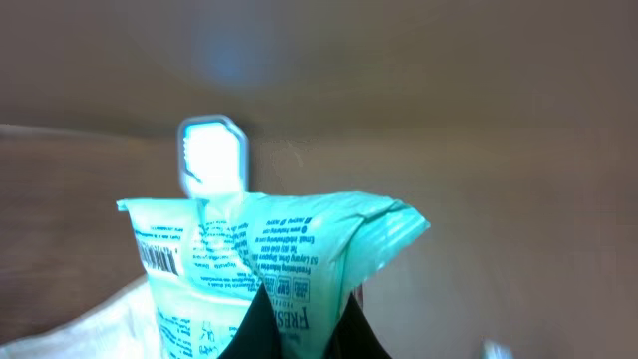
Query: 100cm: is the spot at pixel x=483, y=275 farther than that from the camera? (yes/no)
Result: No
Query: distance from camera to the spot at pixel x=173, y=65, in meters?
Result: It's roughly 0.467m from the lens.
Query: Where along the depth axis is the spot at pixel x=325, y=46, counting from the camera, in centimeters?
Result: Roughly 42.9cm from the viewpoint.
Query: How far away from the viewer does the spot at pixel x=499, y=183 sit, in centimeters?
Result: I'd estimate 49.3cm.
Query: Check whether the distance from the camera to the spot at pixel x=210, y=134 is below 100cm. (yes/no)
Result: Yes
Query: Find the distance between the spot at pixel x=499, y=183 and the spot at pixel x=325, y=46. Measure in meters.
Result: I get 0.332m.
